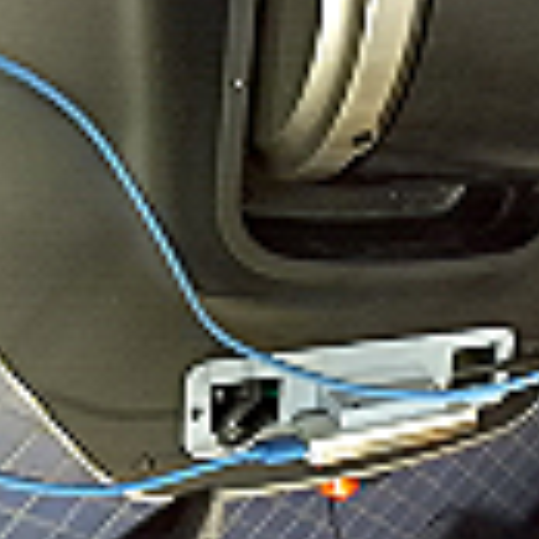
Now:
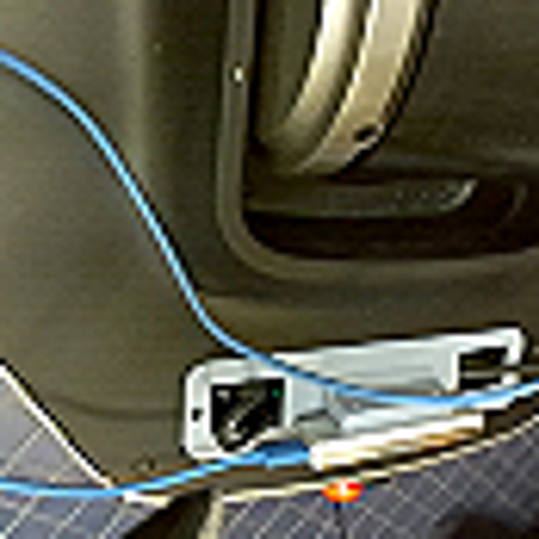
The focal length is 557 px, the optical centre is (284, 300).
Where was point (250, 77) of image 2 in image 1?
[250, 82]
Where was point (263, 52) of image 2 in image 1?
[262, 56]
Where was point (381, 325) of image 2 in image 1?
[374, 325]
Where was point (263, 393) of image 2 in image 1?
[259, 392]
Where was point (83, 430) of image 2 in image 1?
[84, 429]
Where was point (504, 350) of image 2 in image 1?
[491, 349]
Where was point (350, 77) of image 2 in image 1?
[350, 77]
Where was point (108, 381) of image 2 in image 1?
[109, 381]
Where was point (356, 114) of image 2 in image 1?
[353, 120]
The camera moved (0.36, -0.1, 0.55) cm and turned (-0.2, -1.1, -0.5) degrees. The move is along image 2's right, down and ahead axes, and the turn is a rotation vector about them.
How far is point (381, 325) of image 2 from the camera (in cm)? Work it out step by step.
In image 1: (374, 325)
Lens distortion: small
Without the rotation = (374, 325) rotated by (0.2, 1.1, 0.5) degrees = (385, 324)
Shift in x = 385 - 381 = 4 px, too small to triangulate
Depth by eye ~ 29.7 cm
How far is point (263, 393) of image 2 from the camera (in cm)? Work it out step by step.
In image 1: (259, 392)
Lens distortion: small
Without the rotation = (259, 392) rotated by (0.2, 1.1, 0.5) degrees = (269, 390)
Shift in x = 269 - 263 = 6 px, too small to triangulate
Depth by eye ~ 27.6 cm
